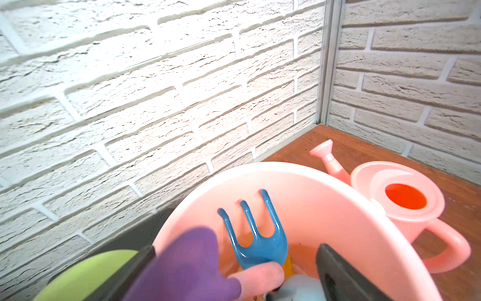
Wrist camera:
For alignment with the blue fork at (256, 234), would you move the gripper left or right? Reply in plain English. Relative to the end effector, the blue fork at (256, 234) falls on the right.
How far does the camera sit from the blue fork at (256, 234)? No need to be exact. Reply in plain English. By my estimate, the blue fork at (256, 234) is 22 cm from the camera.
